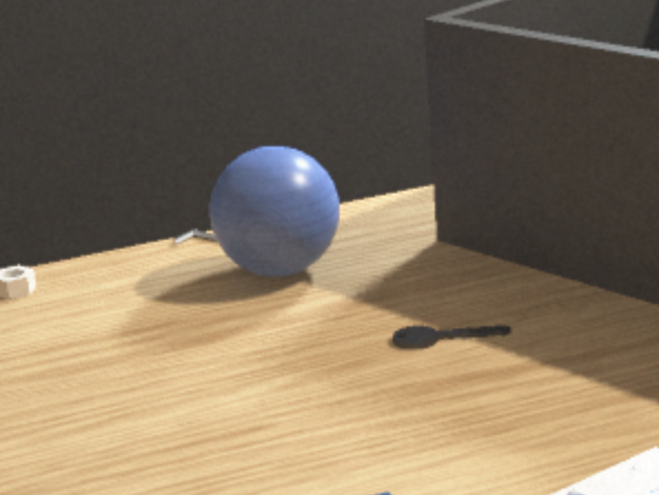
Looking at this photo, what's the depth of the ball near [274, 211]? Answer in cm. Answer in a sentence.
Answer: Along the camera's viewing axis, the ball near [274, 211] is 88.2 cm out.
What depth does the camera see the point at [615, 447] at? Answer in cm. Answer in a sentence.
Answer: The camera's distance to the point at [615, 447] comes out to 71.7 cm.
Roughly how far is the ball near [274, 211] from the point at [298, 203] in the actual scene? Answer in cm. Answer in a sentence.
Answer: The real-world distance between the ball near [274, 211] and the point at [298, 203] is approximately 1.3 cm.
Please verify whether the lens is less than 200 cm from the point at [637, 85].
Answer: Yes
What distance is the point at [518, 63] from the camera at? Answer in cm. Answer in a sentence.
Answer: From where the picture was taken, the point at [518, 63] is about 87.1 cm away.
